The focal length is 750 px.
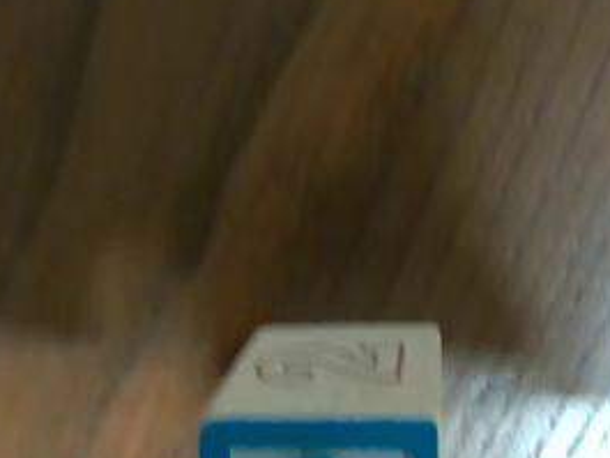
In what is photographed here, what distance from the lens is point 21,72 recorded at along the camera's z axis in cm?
11.9

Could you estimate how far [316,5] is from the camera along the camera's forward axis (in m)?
0.109

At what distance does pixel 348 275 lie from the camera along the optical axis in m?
0.116

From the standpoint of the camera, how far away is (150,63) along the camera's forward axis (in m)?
0.115

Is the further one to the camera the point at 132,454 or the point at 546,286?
the point at 132,454

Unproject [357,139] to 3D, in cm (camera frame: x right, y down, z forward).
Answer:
(0.8, -1.3, 11.1)

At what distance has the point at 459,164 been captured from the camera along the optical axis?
109 millimetres

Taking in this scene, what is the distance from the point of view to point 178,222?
0.393 ft

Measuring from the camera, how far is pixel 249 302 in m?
0.120

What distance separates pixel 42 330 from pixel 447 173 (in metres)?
0.073

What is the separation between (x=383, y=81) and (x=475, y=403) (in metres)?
0.052

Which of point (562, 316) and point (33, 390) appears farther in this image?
point (33, 390)

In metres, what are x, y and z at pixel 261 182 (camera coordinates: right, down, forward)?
(-0.007, -0.007, 0.116)

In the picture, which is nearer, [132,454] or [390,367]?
[390,367]

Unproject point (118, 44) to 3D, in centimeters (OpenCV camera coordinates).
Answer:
(-2.8, -2.8, 11.5)

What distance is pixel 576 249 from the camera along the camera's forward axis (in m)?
0.109

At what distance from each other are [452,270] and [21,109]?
72 millimetres

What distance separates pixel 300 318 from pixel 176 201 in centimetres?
2.7

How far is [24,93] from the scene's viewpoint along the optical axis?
12.0cm
